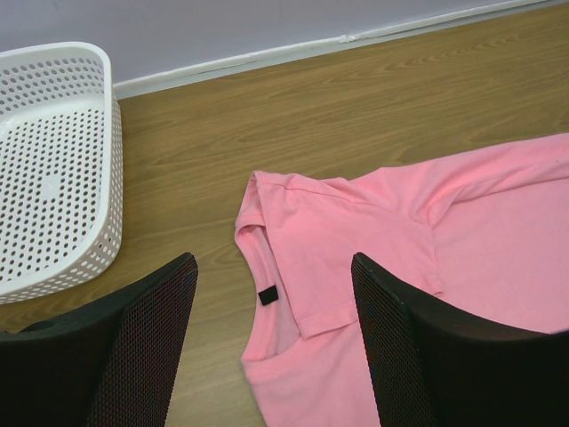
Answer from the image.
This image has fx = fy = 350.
Where along the depth axis is the surface at (289, 149), counting from the camera? No need to be exact.
The range from the camera to the surface at (289, 149) is 19 inches.

Does the surface at (35, 298) appear closer to the camera than the surface at (180, 261) in this picture? (yes/no)
no

Estimate how far from the lens the surface at (158, 204) is. No need to be exact.
The surface at (158, 204) appears at a camera distance of 18 inches.

Length of the straight line joining the surface at (282, 61) and the surface at (320, 146)? No need to be exact.
The real-world distance between the surface at (282, 61) and the surface at (320, 146) is approximately 8 inches.

Please compute the straight-line distance between the surface at (400, 76) and the surface at (180, 261). No need to be exact.
The surface at (180, 261) lies at a distance from the surface at (400, 76) of about 20 inches.

Camera distance of the surface at (400, 76)? No need to be exact.
The picture puts the surface at (400, 76) at a depth of 21 inches.

Could you estimate how far the surface at (320, 146) is from the camera? No need to be exact.
The camera sees the surface at (320, 146) at a depth of 19 inches.

How far does the camera sit from the surface at (282, 61)? No need to be exact.
The distance from the camera to the surface at (282, 61) is 23 inches.

